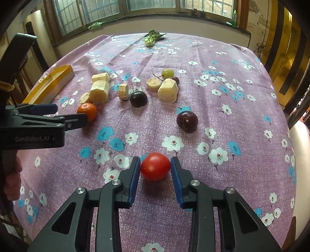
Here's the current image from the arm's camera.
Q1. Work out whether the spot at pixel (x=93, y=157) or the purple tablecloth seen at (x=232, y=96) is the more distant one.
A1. The purple tablecloth seen at (x=232, y=96) is more distant.

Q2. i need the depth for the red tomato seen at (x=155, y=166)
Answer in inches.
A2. It's about 4.4 inches away.

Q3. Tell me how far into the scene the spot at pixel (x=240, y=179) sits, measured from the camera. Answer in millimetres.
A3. Roughly 114 millimetres from the viewpoint.

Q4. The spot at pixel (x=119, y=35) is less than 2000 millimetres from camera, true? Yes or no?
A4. Yes.

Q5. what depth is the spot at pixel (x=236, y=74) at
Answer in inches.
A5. Roughly 9.6 inches.

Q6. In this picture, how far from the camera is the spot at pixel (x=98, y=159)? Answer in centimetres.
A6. 14.6 centimetres.

